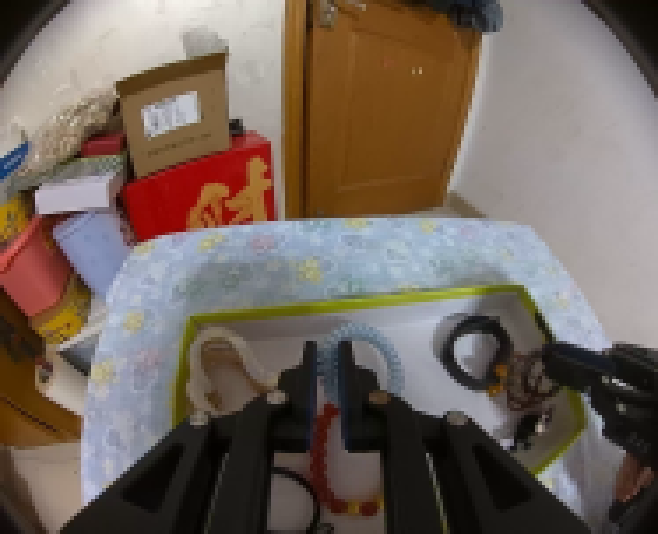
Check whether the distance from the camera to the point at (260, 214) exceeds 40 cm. yep
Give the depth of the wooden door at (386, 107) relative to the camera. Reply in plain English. About 73.2 cm.
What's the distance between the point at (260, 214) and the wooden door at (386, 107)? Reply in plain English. Looks like 59.7 cm.
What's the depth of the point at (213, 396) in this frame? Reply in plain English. Looks like 12.1 cm.
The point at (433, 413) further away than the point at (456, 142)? nope
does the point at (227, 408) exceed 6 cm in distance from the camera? yep
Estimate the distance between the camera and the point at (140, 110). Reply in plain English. That's 32.7 cm.
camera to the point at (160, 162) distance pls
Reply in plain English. Close to 43.6 cm.
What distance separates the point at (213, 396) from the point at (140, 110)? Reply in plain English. The distance is about 57.3 cm.
